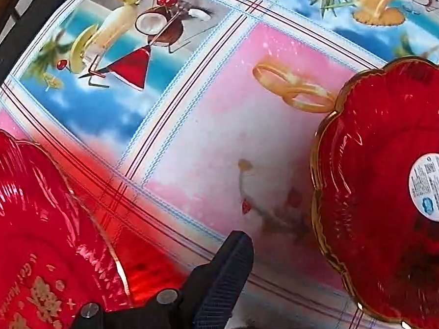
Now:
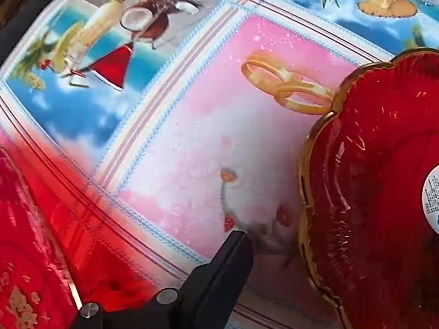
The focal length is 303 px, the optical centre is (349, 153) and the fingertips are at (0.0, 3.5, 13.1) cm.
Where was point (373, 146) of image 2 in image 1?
[368, 140]
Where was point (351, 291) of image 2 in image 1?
[354, 260]
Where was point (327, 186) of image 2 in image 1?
[333, 174]
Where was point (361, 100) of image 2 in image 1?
[358, 102]
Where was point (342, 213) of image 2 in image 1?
[345, 197]
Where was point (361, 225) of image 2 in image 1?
[361, 206]
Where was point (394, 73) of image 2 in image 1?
[386, 79]
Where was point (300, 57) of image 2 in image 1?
[304, 62]
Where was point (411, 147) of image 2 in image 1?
[400, 141]
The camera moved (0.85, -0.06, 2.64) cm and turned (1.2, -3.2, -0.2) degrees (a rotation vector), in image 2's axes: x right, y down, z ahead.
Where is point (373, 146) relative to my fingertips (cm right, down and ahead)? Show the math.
Match in image 1: (368, 140)
Lens distortion: small
Corrected for the turn = (368, 140) rotated by (-1.2, 3.2, 0.2) degrees = (385, 146)
Shift in x = 385 − 373 = 12 px
Pixels from centre = 385 − 349 = 36 px
Depth = (focal length × move right − pixels from centre × move ahead) / shift = (303 × 0.85 − 36 × 2.64) / 12 = (257.55 − 95.04) / 12 = 162.51 / 12 = 13.5 cm
Right of the camera = (x − centre x) × depth / focal length = (373 − 349) × 13.5 / 303 = 1.1 cm
Down from the camera = (y − centre y) × depth / focal length = (146 − 153) × 13.5 / 303 = -0.3 cm
From the fingertips = (right, down, depth) − fingertips = (1.1, -0.3, 13.5) − (0.0, 3.5, 13.1) = (1.1, -3.8, 0.4) cm
Is that point where the fingertips would close? no
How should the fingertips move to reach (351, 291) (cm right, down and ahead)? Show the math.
Match in image 1: (354, 260)
Lens distortion: too large to triangulate
Depth by eye ≈ 11.2 cm
Right of the camera ≈ 0.1 cm
Down from the camera ≈ 5.5 cm
From the fingertips = (right, down, depth) − fingertips = (0.1, 5.5, 11.2) − (0.0, 3.5, 13.1) = (0.1, 2.0, -1.9) cm
Is that point where the fingertips would close? maybe
